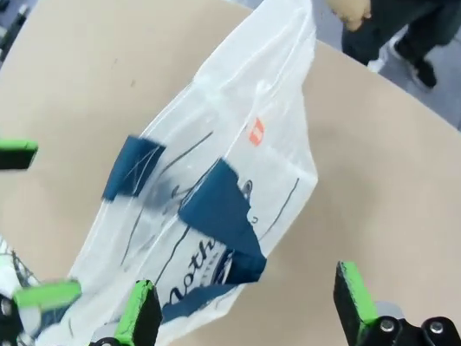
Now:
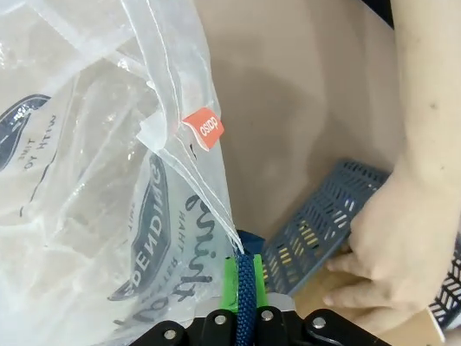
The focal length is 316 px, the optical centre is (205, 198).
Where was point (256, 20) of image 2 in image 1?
[323, 132]
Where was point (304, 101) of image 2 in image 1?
[367, 199]
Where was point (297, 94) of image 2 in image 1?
[361, 193]
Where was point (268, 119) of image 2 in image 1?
[338, 216]
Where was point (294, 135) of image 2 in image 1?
[360, 228]
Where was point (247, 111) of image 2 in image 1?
[320, 211]
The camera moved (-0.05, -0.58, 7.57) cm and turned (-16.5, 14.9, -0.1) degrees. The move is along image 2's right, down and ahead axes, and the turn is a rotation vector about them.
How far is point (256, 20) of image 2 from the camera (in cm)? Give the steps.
In image 1: (323, 132)
Lens distortion: too large to triangulate
Depth by eye ≈ 31.5 cm
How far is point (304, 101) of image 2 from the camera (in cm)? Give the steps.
In image 1: (367, 199)
Lens distortion: too large to triangulate
Depth by eye ≈ 33.4 cm
